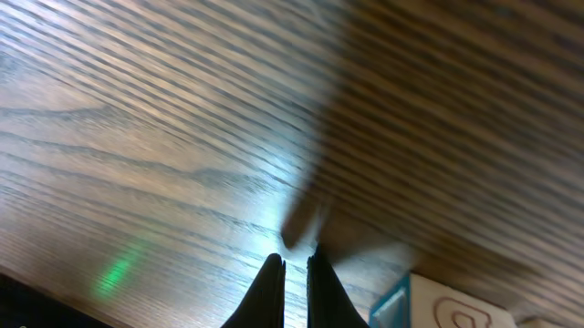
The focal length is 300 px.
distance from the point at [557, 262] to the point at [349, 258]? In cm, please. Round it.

5 centimetres

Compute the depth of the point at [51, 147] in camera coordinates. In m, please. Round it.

0.10 metres

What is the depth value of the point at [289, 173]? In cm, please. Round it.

8 centimetres

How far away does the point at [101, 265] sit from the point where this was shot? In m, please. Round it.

0.15 metres

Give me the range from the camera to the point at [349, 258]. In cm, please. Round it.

9 centimetres

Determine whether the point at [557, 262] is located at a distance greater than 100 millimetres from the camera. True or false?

false

